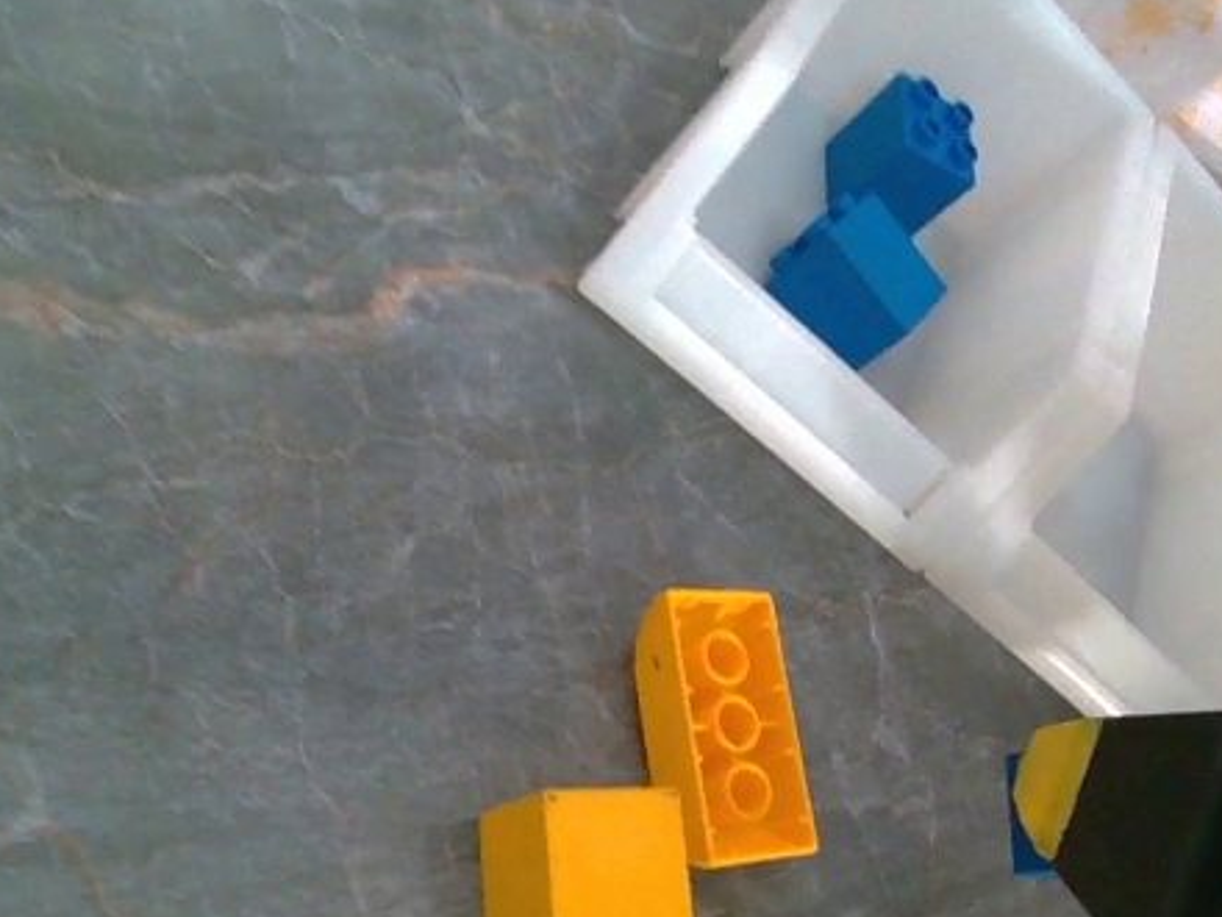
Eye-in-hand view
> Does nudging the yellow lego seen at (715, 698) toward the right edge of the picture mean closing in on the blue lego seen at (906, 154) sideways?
Yes
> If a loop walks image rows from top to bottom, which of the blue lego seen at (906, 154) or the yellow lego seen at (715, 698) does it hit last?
The yellow lego
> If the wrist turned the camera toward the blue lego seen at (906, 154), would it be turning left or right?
Right
